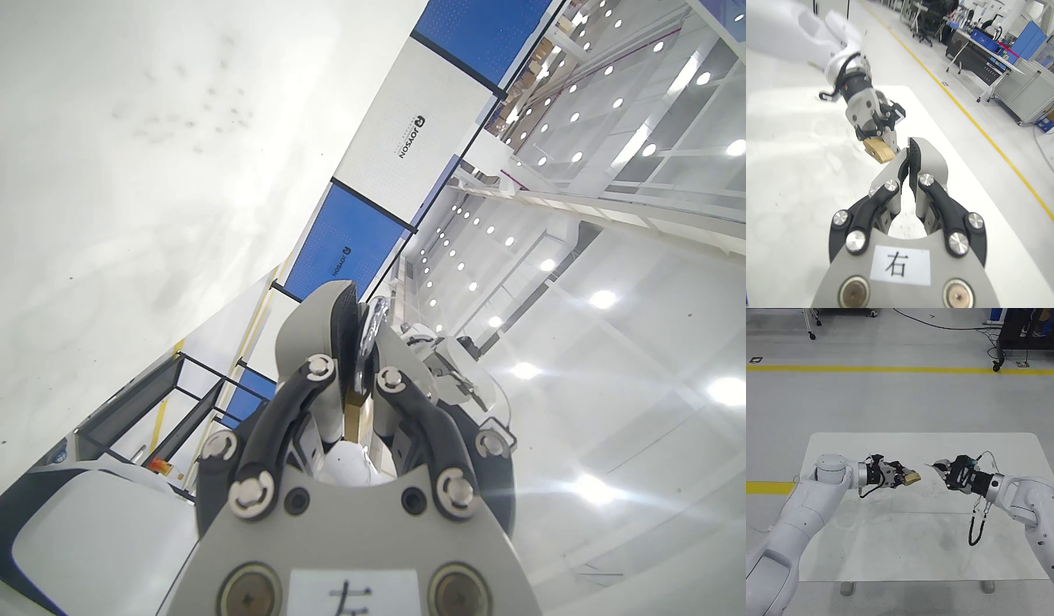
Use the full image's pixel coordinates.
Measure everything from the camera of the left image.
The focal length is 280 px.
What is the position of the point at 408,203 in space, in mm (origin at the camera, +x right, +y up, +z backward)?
(480, 1124, -2942)

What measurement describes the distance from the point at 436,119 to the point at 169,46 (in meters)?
3.039

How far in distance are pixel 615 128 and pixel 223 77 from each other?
40.084ft

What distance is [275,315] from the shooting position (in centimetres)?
410.6

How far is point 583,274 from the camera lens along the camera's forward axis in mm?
7515

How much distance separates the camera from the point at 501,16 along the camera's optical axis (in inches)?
82.93

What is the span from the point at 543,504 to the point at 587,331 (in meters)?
4.187

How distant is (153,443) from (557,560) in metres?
7.500

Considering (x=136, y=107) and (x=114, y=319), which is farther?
(x=114, y=319)

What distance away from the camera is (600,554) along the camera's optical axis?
15.279ft

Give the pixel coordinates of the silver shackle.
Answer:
[371,327]

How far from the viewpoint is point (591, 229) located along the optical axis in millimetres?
7863

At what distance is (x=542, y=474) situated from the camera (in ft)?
20.258

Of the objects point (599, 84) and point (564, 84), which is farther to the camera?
point (564, 84)

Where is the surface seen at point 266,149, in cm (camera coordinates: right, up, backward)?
(-9.8, 16.2, -27.7)

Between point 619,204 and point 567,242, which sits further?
point 567,242

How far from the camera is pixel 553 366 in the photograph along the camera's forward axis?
710.2 centimetres

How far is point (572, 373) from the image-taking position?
261.05 inches
